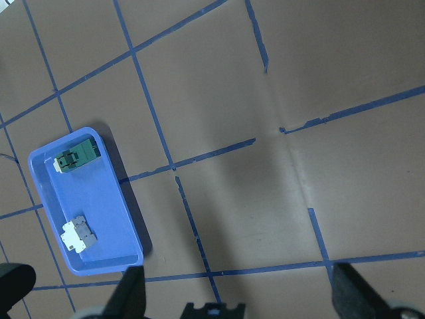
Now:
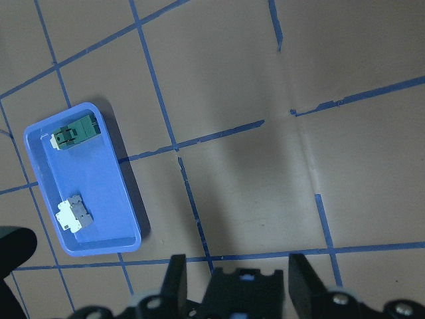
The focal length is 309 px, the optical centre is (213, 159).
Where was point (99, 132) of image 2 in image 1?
[99, 155]
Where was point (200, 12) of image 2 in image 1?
[190, 38]
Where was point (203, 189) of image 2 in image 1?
[201, 206]
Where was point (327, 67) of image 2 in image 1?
[311, 86]
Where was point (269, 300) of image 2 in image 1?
moved
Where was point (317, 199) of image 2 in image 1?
[311, 213]
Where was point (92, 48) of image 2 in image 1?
[90, 75]
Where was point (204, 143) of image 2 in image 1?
[199, 162]
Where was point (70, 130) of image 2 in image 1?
[72, 154]
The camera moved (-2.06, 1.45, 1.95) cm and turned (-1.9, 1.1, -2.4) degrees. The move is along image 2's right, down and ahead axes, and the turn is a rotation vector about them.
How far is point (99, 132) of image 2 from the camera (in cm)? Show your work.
Same point in image 1: (99, 155)
Lens distortion: small
Without the rotation = (99, 155) rotated by (1.9, -1.1, 2.4) degrees = (93, 140)
Disparity in y = 140 - 132 = 8 px, too small to triangulate
Depth ~ 64.8 cm
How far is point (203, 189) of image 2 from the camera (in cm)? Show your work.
Same point in image 1: (201, 206)
Lens distortion: small
Without the rotation = (201, 206) rotated by (1.9, -1.1, 2.4) degrees = (193, 195)
Disparity in x = 193 - 203 = -10 px
Pixels from centre = 193 - 213 = -20 px
Depth = (focal length * move right - pixels from centre * move ahead) / disparity = (309 * (-2.06) - (-20) * 1.95) / (-10) = (-636.54 - (-39)) / (-10) = -597.54 / (-10) = 59.8 cm
